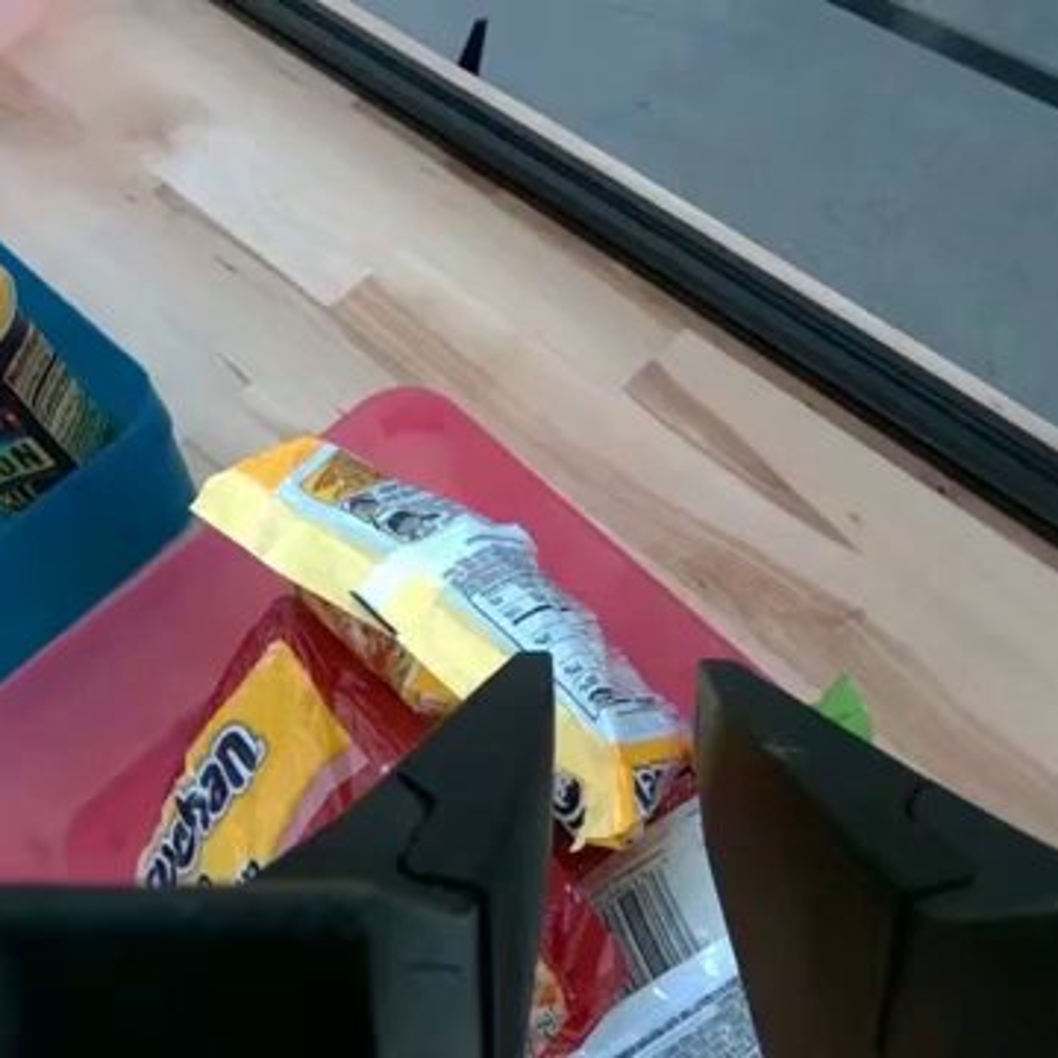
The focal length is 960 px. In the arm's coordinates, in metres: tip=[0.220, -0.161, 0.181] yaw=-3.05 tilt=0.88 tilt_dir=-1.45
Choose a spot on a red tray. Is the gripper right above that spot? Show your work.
Red tray: at (42, 739)
Where the gripper would land: (613, 852)
Error right in the image: about -0.157 m
Error up in the image: about 0.046 m
Image right, in the arm's axes = (cos(yaw), sin(yaw)) = (cos(-3.05), sin(-3.05)) = (-0.996, -0.091)
Image up, in the arm's axes = (-sin(yaw), cos(yaw)) = (0.091, -0.996)
Move = error right * image right + error up * image up = -0.157 * (-0.996, -0.091) + 0.046 * (0.091, -0.996) = (0.161, -0.032) m
New position = tip + move = (0.220, -0.161) + (0.161, -0.032) = (0.381, -0.193) m
Length of the move = sqrt(0.161^2 + (-0.032)^2) = 0.164 m
Lined up (within 0.02 m)? 0.164 >= 0.02, so no
